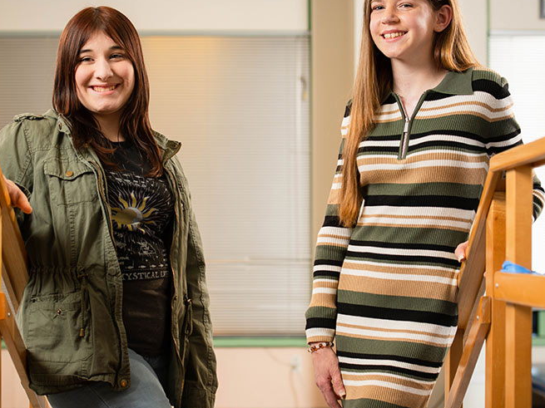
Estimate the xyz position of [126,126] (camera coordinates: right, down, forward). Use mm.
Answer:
(-352, -186, 1615)

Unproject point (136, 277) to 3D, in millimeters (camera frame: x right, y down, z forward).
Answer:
(-301, 162, 1484)

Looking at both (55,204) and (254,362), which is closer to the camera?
(55,204)

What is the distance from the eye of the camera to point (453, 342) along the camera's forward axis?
1565 mm

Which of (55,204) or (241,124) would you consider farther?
(241,124)

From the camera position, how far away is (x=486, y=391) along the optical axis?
1.34 metres

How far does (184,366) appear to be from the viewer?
1596 millimetres

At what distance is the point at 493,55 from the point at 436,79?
2.59 meters

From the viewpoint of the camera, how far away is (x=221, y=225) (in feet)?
13.2

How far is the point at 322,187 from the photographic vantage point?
397cm

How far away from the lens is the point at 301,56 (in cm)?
405

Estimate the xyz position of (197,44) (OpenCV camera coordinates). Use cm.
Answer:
(-45, -96, 402)

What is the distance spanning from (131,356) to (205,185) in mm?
2606

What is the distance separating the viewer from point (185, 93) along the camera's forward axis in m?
4.03

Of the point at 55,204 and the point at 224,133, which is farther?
the point at 224,133

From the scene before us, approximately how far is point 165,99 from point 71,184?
8.85 feet

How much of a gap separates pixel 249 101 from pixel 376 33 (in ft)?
8.39

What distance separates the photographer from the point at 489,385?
132 cm

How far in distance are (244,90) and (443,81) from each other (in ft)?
8.69

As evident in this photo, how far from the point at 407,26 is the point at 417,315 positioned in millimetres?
633

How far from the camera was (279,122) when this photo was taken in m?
4.05
